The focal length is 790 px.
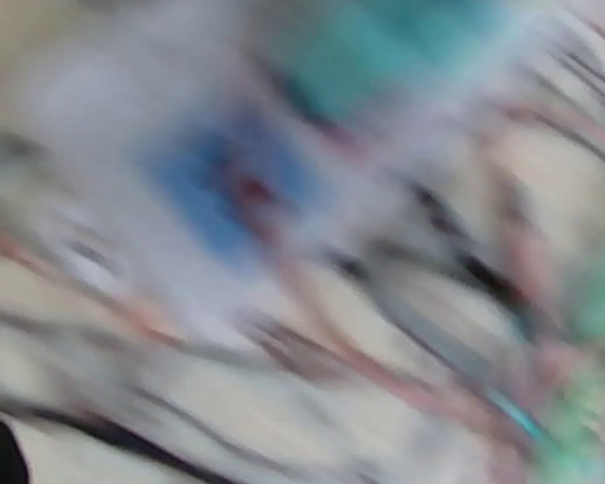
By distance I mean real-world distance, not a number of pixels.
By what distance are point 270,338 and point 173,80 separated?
0.078 meters

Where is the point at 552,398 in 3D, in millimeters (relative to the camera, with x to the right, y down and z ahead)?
(84, 56, 255)

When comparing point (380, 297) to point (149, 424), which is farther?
point (380, 297)

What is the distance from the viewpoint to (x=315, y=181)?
196mm

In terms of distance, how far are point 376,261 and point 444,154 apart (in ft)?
0.139

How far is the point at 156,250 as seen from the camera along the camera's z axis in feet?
0.592

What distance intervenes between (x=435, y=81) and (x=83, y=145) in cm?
9.8

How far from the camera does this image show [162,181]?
0.597 ft

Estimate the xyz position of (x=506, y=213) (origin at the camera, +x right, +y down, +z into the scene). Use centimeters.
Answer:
(6.7, -0.8, 25.4)

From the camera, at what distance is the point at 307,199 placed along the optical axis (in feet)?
0.639

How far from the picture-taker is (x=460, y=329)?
24.3 centimetres

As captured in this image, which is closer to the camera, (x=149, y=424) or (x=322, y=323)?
(x=149, y=424)

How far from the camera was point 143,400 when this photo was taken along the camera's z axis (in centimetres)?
20.5

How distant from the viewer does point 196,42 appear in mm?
187

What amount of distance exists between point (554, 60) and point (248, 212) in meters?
0.144

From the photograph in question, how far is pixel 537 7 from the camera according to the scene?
23.1cm

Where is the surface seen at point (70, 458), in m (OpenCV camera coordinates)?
(-0.061, 0.060, 0.196)

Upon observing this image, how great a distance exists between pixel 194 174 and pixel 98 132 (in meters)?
0.025

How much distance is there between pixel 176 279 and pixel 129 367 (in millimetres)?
38

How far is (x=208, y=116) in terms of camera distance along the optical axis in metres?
0.187
